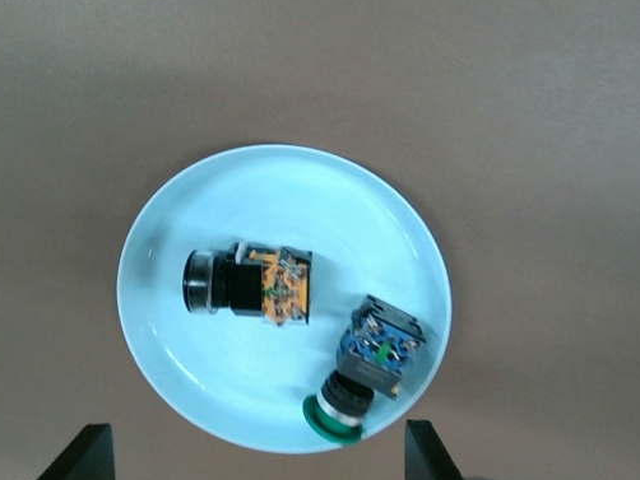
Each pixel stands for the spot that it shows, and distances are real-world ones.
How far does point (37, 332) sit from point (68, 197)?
0.314 feet

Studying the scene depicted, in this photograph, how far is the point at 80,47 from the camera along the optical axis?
0.829 feet

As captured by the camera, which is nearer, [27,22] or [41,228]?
[27,22]

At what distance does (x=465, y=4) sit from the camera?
23.7 cm

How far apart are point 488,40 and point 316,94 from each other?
0.283 feet

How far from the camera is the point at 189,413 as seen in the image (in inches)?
11.63

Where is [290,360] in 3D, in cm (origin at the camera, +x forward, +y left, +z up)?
(29.6, 1.8, -7.3)

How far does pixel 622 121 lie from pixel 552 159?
0.117 feet

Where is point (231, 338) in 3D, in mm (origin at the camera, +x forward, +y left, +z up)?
(295, 54, -59)

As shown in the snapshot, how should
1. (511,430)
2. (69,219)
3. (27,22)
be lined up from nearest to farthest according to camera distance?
(27,22), (69,219), (511,430)

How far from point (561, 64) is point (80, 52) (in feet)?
0.80

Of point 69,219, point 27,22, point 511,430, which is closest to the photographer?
point 27,22

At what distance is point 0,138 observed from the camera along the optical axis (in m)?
0.27

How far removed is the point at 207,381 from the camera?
0.30m

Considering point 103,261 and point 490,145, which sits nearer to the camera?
point 490,145

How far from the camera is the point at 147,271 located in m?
0.28

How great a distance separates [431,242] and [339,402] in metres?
0.10

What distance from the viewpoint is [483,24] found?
239 millimetres

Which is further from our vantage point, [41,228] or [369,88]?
[41,228]

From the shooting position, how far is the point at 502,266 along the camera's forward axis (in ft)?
0.90

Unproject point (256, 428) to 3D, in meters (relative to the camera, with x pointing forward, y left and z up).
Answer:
(0.301, 0.039, -0.116)

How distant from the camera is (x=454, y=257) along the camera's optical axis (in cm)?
27.4

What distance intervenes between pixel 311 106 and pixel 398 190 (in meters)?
0.06
